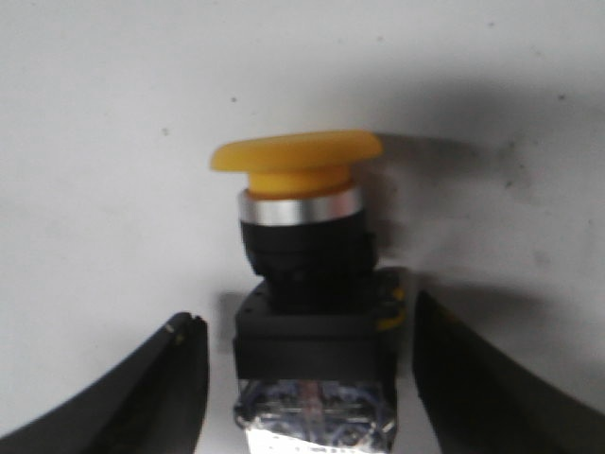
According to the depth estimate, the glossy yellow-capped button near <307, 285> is 10 cm from the camera.
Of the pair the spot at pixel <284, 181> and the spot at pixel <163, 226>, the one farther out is the spot at pixel <163, 226>.
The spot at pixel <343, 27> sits 11 cm from the camera.
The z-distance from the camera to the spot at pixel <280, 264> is 10 cm.
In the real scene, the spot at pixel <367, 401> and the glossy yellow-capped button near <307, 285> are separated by 3 cm, point to point.
